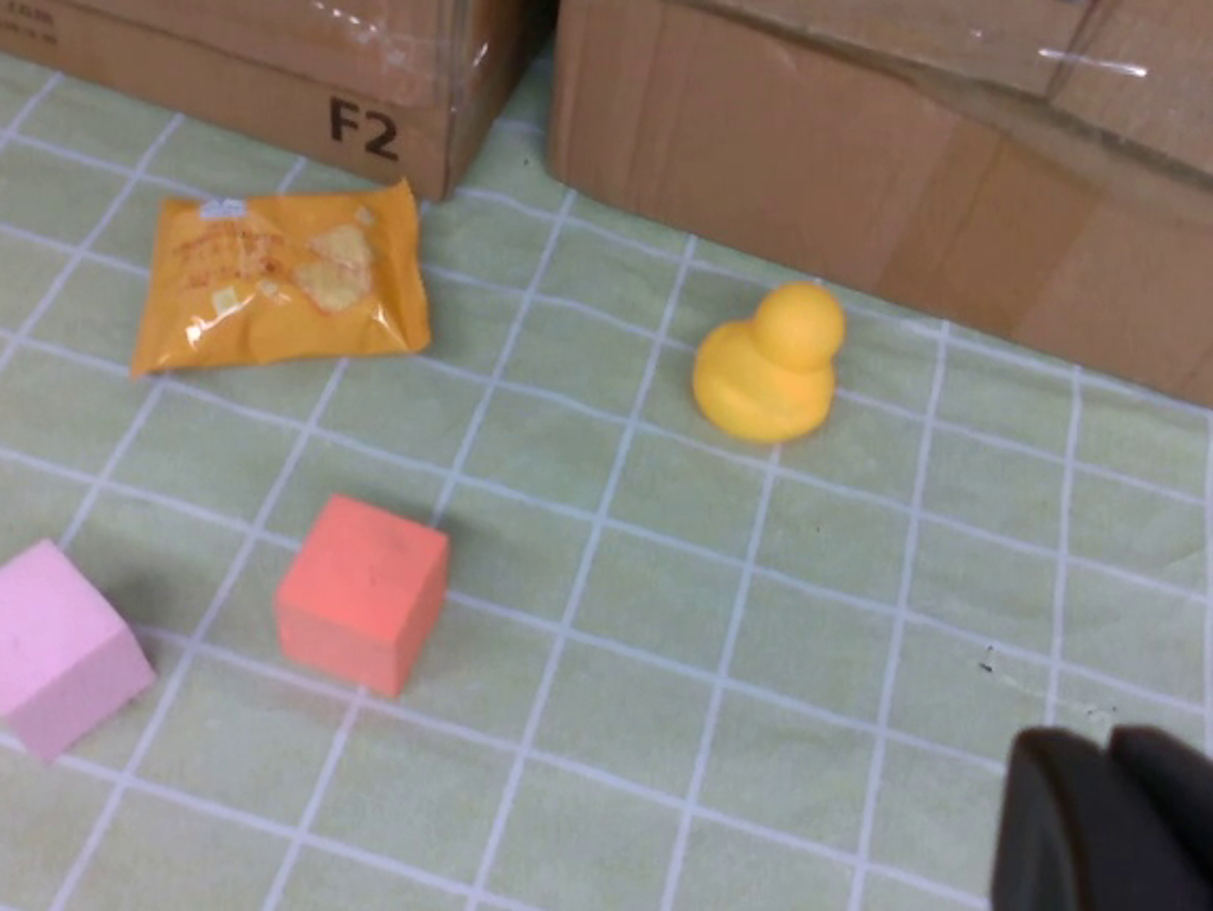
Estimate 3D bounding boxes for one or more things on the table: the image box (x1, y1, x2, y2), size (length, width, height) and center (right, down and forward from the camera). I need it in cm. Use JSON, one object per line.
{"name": "red cube", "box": [275, 496, 449, 698], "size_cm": [3.7, 3.7, 3.6], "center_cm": [-6.5, 4.1, 35.2]}
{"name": "orange snack packet", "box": [130, 183, 430, 377], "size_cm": [9.2, 6.0, 2.8], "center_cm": [-10.5, -5.7, 41.8]}
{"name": "yellow rubber duck", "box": [694, 283, 845, 443], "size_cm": [4.3, 3.5, 4.4], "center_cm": [5.2, -2.7, 41.6]}

